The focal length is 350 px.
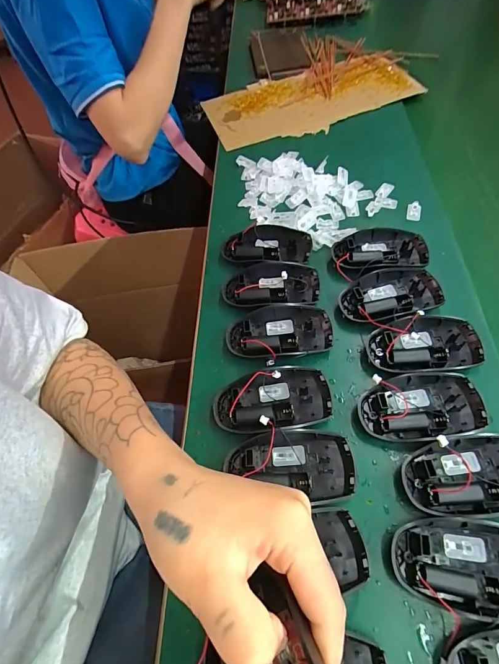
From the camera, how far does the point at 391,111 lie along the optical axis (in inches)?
23.33

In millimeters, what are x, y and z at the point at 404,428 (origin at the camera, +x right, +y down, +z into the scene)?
(130, 83, 279)

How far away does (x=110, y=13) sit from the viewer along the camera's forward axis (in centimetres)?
54.1

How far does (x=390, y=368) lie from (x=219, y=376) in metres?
0.161

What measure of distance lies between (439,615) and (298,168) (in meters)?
0.521

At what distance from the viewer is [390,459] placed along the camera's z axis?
28.0cm

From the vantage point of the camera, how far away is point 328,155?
52.1cm

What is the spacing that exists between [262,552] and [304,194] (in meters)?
0.432

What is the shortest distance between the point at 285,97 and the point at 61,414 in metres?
0.643

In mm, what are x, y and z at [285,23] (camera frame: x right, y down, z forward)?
(85, -691, 842)

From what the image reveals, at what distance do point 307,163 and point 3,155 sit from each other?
43.88 inches

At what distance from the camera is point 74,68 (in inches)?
19.98

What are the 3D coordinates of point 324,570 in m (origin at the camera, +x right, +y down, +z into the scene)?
(0.034, 0.107, 0.145)

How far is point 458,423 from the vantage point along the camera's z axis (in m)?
0.286

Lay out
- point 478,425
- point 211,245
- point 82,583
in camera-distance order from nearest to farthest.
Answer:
point 478,425, point 82,583, point 211,245

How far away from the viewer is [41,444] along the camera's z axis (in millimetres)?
228

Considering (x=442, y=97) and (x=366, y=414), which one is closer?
(x=366, y=414)

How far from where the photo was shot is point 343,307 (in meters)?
0.366

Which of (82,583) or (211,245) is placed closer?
(82,583)

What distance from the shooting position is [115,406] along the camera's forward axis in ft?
0.805

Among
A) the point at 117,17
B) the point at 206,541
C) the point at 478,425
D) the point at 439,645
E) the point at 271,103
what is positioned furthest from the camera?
the point at 271,103

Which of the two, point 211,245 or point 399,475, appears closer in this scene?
point 399,475

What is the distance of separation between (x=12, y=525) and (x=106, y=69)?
0.576m
